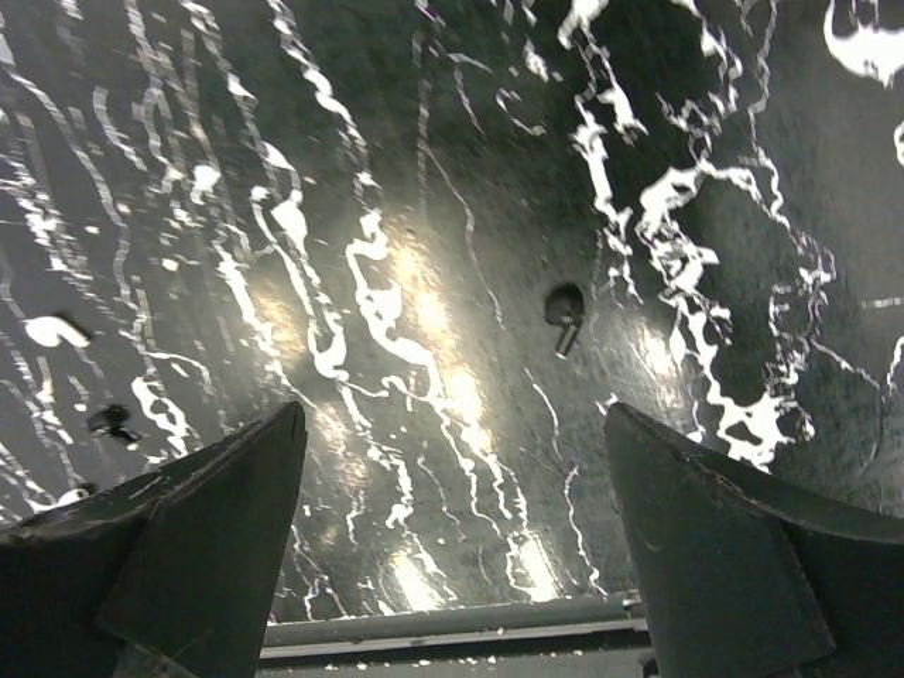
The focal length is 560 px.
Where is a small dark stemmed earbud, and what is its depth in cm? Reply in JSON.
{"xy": [565, 308], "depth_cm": 25.6}
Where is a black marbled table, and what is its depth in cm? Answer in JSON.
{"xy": [424, 170], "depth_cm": 24.7}
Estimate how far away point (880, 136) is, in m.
0.203
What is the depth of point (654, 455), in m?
0.111
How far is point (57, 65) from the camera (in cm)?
26.9
